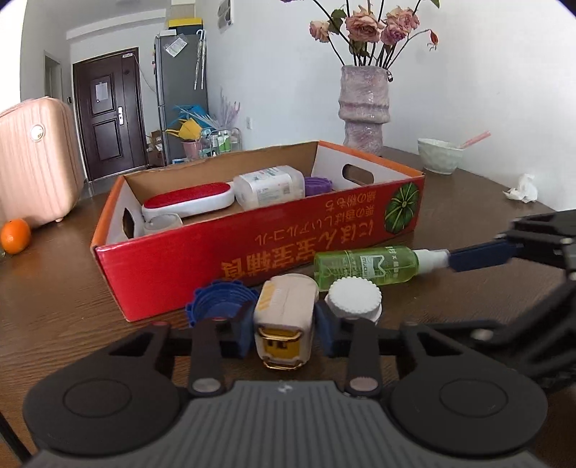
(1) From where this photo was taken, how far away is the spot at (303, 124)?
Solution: roughly 1.26 m
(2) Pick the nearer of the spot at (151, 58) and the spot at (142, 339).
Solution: the spot at (142, 339)
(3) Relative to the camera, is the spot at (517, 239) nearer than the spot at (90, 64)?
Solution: yep
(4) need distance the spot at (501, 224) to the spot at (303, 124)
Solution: roughly 1.12 m
